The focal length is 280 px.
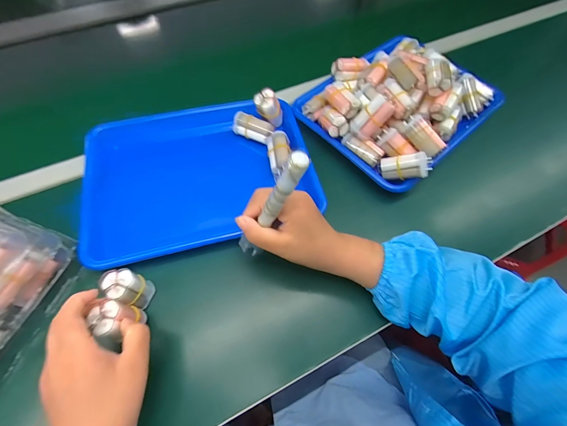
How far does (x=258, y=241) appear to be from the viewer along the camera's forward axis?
30.5 cm

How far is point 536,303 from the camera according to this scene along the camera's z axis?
29.1 cm

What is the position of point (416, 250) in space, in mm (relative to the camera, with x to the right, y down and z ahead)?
(147, 41, 315)

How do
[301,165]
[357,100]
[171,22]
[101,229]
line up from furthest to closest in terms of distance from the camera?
[171,22] → [357,100] → [101,229] → [301,165]

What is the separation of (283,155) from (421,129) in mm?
211

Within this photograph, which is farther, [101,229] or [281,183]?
[101,229]

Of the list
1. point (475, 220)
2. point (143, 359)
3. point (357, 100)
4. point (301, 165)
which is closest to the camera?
point (301, 165)

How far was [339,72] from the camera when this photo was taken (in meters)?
0.506

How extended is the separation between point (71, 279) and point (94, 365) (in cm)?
18.2

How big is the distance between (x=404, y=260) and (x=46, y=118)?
1.797 metres

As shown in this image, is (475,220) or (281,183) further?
(475,220)

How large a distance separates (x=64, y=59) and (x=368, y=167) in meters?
1.787

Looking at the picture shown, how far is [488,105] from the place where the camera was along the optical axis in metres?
0.534

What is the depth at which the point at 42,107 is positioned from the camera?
149.8 cm

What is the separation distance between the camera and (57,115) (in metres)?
1.459

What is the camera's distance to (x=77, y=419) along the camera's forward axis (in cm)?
22.8

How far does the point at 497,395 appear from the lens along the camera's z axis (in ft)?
1.018

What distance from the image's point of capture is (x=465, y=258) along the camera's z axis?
0.348 meters

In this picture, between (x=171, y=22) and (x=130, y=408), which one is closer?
(x=130, y=408)

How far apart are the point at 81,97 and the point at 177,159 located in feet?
5.113

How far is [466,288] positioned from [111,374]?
36.2 centimetres

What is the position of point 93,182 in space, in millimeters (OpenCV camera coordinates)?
(-284, -46, 427)

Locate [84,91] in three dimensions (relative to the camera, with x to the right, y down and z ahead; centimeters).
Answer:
(-111.7, -68.1, 159.6)
